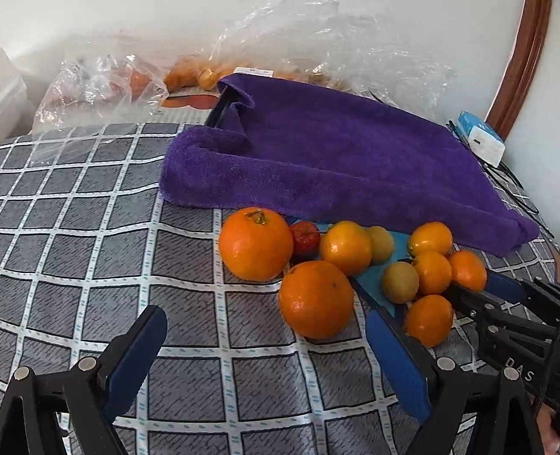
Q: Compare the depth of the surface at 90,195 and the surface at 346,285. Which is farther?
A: surface at 90,195
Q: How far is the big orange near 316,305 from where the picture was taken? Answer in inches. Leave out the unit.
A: 5
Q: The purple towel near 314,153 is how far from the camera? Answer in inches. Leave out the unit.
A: 10
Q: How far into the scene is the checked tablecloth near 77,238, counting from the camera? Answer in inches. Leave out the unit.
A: 6
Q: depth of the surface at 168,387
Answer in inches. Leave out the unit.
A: 4
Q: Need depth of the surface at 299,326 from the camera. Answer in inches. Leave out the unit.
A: 5
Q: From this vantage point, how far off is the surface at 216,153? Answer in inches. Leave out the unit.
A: 7
